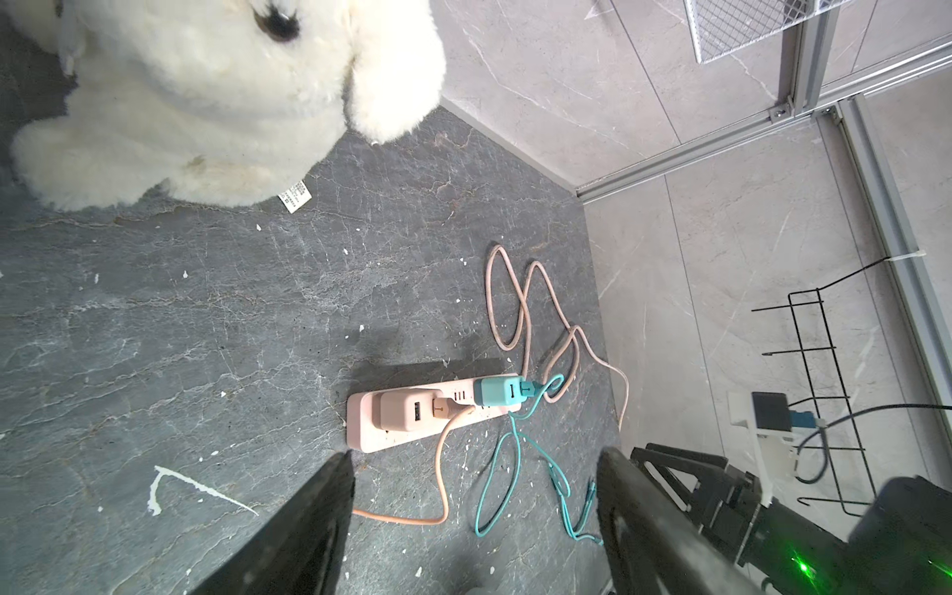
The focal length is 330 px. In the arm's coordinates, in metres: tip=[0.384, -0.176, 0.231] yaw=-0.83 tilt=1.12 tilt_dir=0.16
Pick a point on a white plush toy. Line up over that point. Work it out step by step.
White plush toy: pixel (206, 98)
Spot straight below the gripper: (241, 446)
Error right in the picture ≈ -0.079 m
Error up in the picture ≈ 0.111 m
Picture right, in the arm's axes = (cos(yaw), sin(yaw)) = (cos(-0.83), sin(-0.83)) = (0.675, -0.738)
Picture up, in the arm's axes = (-sin(yaw), cos(yaw)) = (0.738, 0.675)
Move = error right × picture right + error up × picture up = -0.079 × (0.675, -0.738) + 0.111 × (0.738, 0.675) = (0.029, 0.133) m
New position = tip + move = (0.384, -0.176) + (0.029, 0.133) = (0.413, -0.043) m
Length of the move = √(0.029² + 0.133²) = 0.136 m
Lined up already (within 0.02 m)? 0.136 ≥ 0.02, so no
